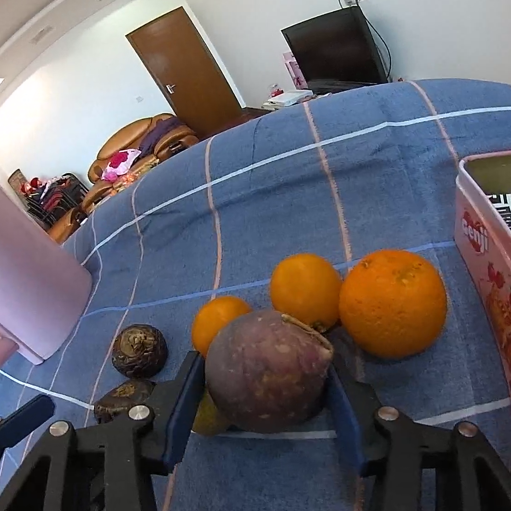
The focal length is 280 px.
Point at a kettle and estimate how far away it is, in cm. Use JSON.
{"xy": [28, 290], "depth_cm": 21.7}
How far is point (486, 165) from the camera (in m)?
0.096
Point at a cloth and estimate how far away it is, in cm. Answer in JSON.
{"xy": [351, 174], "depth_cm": 16.8}
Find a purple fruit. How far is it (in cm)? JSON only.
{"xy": [266, 361], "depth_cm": 9.1}
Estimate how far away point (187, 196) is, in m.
0.220
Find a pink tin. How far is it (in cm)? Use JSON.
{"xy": [481, 249], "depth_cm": 9.6}
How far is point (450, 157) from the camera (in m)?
0.140
